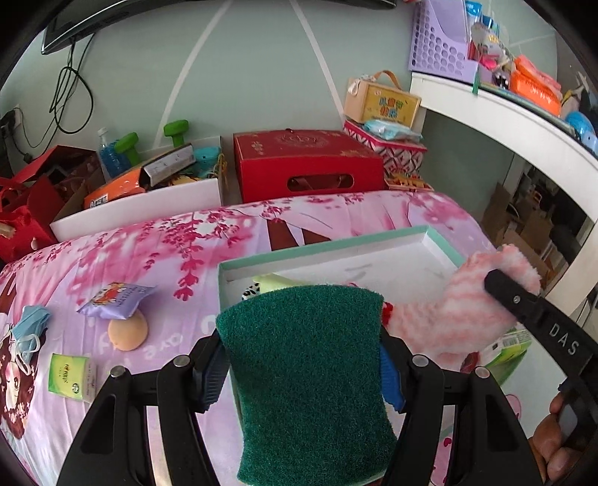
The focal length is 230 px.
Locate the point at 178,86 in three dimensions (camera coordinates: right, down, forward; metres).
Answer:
(-0.323, -0.463, 0.429)

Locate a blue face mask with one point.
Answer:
[32, 327]

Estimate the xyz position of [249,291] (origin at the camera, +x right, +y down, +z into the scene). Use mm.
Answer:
(-43, 30, 203)

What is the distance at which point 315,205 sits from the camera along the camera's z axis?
1.216 feet

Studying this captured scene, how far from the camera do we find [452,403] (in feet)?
0.19

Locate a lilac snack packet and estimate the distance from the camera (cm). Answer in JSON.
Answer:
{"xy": [118, 295], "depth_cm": 19.0}

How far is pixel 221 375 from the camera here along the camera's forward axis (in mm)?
86

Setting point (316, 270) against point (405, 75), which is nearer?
point (316, 270)

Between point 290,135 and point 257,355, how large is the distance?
594 millimetres

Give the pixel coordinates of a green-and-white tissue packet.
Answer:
(71, 378)

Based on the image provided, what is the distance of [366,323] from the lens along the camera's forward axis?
0.310ft

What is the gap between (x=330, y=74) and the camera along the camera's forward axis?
0.52 m

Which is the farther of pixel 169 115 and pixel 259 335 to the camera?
pixel 169 115

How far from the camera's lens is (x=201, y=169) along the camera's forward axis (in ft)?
1.63

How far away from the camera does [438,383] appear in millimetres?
60

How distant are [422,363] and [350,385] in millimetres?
30

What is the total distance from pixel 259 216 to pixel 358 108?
0.47 meters

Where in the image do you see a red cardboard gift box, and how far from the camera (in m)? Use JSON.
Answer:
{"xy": [307, 163], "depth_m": 0.444}

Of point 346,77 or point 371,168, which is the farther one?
point 346,77

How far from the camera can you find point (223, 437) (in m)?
0.14

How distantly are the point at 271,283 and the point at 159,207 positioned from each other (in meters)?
0.28

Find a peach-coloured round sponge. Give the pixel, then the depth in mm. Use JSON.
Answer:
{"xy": [127, 333], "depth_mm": 178}
